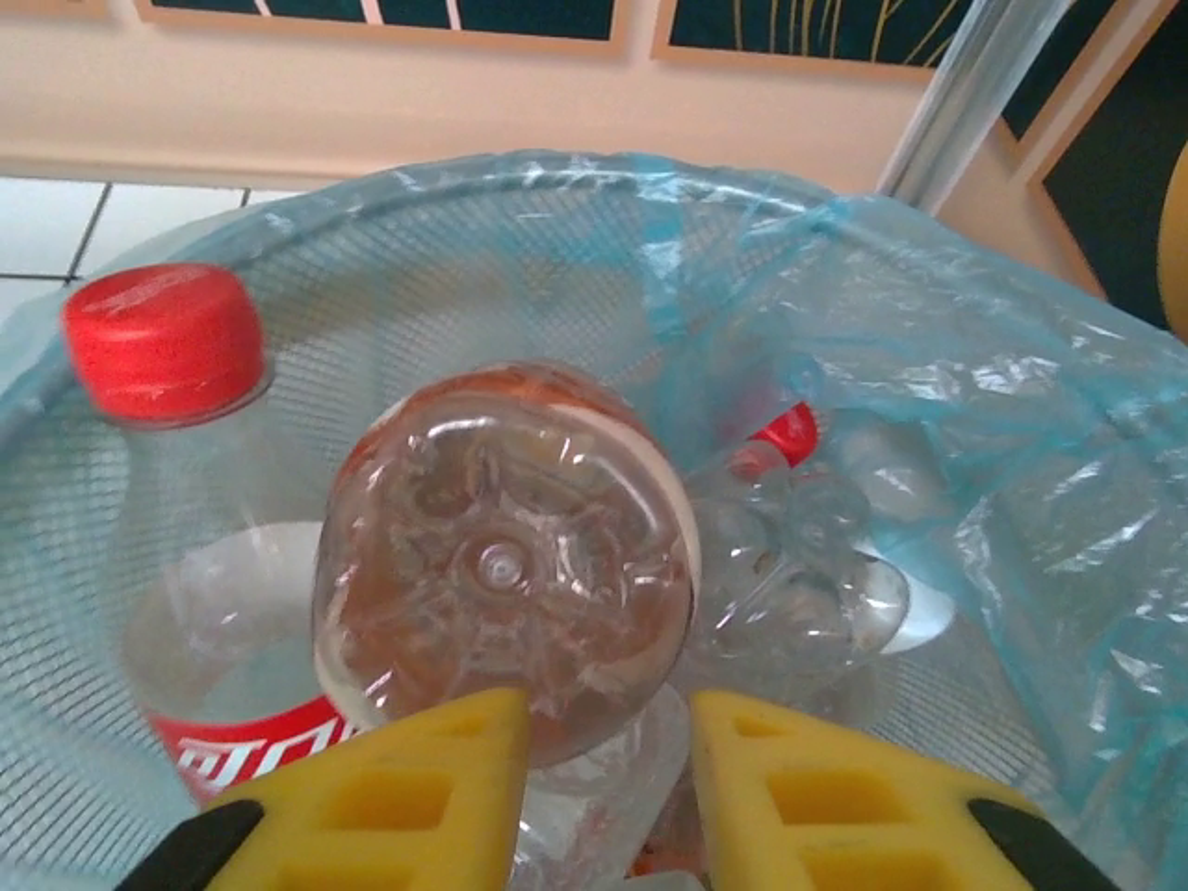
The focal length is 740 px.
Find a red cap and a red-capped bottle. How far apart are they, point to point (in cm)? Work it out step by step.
Red cap: pixel (162, 338), depth ≈ 11.9 cm
Red-capped bottle: pixel (208, 370), depth ≈ 12.4 cm
Gap in the image plane ≈ 0.7 cm
Depth gap = 12.4 - 11.9 = 0.5 cm
Distance = sqrt(gap in the image plane^2 + depth gap^2) = sqrt(0.7^2 + 0.5^2) = 0.9 cm
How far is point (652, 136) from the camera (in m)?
0.59
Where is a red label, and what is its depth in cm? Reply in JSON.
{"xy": [216, 756], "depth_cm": 14.8}
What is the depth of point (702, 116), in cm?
57.4
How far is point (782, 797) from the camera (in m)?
0.07
